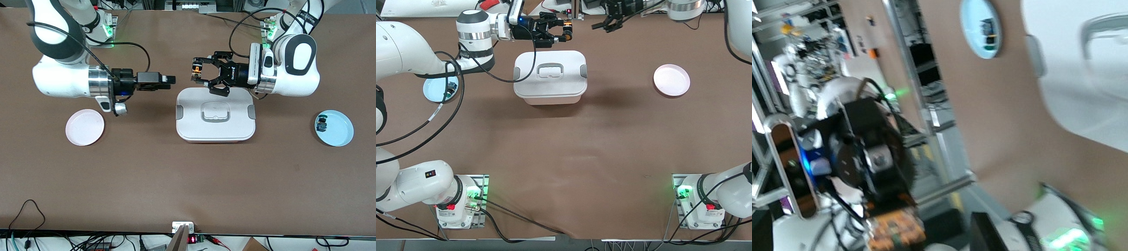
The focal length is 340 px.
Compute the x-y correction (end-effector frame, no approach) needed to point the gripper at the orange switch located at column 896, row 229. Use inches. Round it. Right: 0 in and down: 2 in.
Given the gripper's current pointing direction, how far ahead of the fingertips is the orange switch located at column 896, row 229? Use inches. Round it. 3 in.
